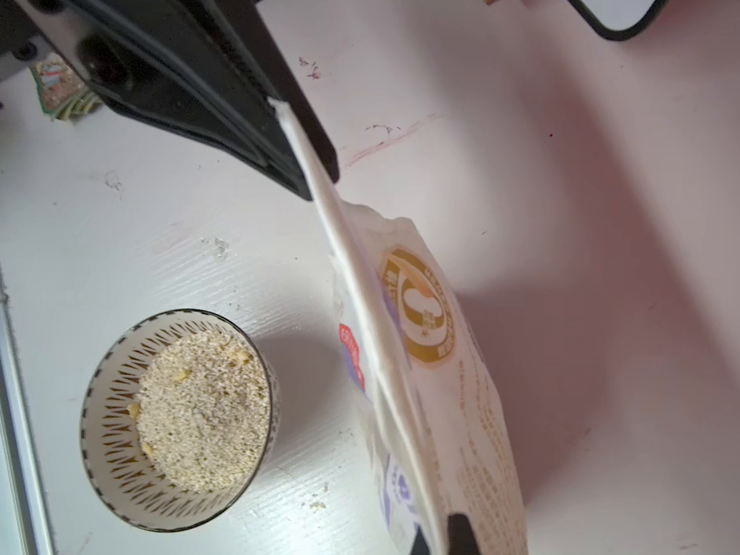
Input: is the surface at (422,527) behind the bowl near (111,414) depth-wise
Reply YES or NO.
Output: NO
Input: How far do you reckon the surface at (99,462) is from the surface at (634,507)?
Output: approx 12.6in
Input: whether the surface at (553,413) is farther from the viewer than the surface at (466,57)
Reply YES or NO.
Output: NO
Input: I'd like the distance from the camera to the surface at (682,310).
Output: That's 9.7in.
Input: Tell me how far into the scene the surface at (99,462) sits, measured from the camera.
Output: Estimated at 10.2in.
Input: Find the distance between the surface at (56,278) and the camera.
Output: Maybe 14.3in.
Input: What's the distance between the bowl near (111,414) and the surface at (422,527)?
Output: About 10.1in, straight-line.
